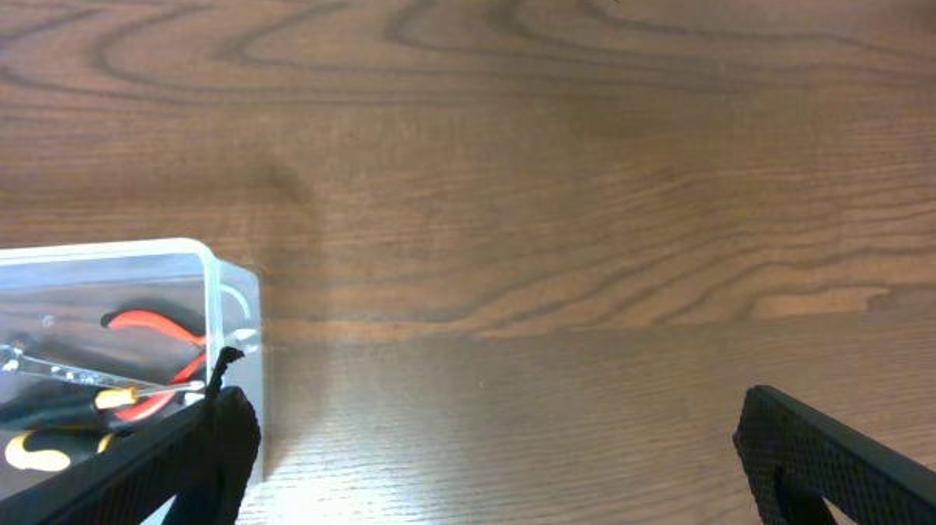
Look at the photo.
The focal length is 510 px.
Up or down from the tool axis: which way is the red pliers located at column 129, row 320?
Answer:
down
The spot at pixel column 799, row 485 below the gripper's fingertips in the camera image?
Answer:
yes
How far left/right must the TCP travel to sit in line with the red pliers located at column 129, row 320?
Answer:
10.6 in left
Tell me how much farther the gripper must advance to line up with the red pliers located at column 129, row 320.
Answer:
around 9.4 in
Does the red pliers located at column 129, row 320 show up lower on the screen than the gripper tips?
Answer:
no
